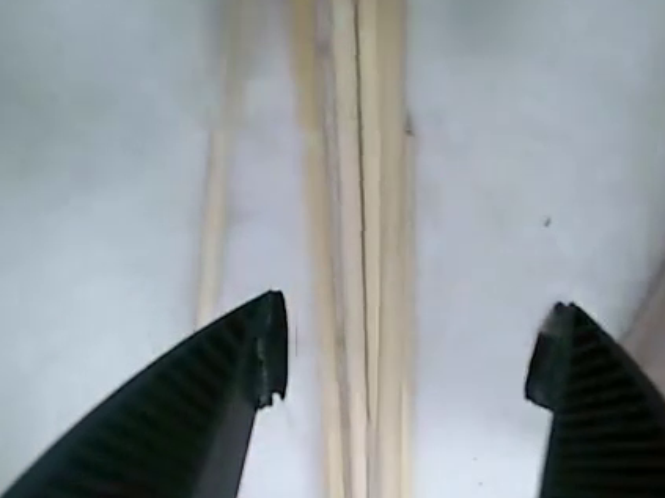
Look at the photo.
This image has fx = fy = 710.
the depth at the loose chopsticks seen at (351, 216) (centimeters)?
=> 18.4 centimeters
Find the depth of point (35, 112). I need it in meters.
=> 0.164 meters
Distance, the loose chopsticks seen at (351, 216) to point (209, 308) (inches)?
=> 1.8 inches
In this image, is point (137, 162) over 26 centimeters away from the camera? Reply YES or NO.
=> NO
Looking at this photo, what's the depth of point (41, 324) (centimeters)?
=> 18.3 centimeters
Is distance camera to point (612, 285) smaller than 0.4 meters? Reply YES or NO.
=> YES
